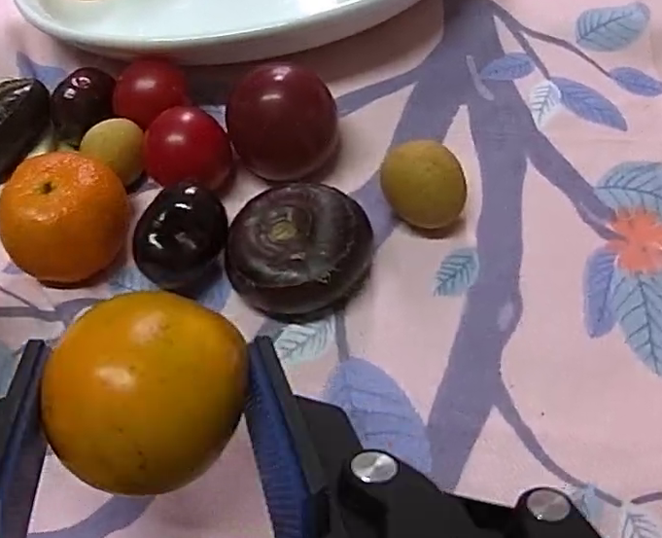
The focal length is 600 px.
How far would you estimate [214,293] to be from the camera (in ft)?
0.606

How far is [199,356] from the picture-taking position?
0.101 meters

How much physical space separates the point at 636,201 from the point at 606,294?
0.039m

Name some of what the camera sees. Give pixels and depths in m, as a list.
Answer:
- tablecloth [599, 76]: 0.220 m

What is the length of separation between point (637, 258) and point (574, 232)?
2.4 centimetres

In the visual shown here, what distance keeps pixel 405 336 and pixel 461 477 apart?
0.045 metres

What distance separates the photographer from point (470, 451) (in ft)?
0.506

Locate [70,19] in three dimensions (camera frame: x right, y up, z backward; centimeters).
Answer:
(-12.6, 12.6, -26.0)

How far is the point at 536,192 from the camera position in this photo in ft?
0.642

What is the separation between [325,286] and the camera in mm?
167

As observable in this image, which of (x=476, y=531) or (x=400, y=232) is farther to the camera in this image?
(x=400, y=232)

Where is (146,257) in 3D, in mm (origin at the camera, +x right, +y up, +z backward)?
(-55, 3, -173)

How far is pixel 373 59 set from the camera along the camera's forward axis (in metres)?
0.239

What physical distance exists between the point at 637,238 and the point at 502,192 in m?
0.051

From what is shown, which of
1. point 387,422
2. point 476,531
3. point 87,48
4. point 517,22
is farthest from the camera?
point 517,22

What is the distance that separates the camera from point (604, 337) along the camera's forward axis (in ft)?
0.544

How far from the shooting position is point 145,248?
173 millimetres

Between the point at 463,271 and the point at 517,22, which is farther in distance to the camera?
the point at 517,22
